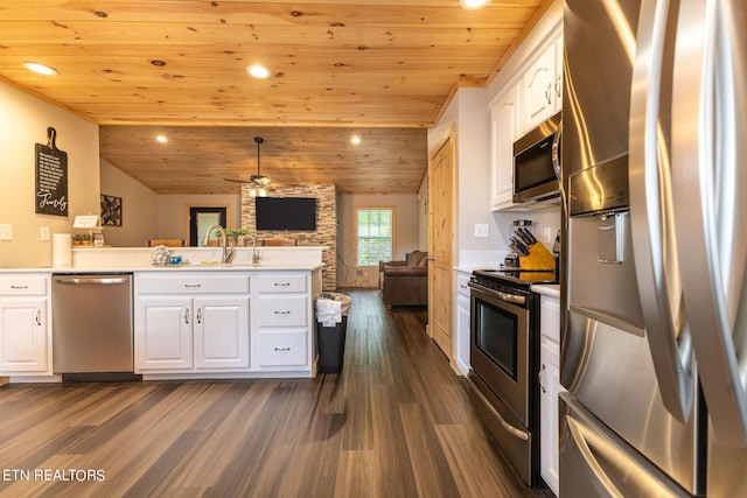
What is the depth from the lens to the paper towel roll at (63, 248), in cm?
296.5
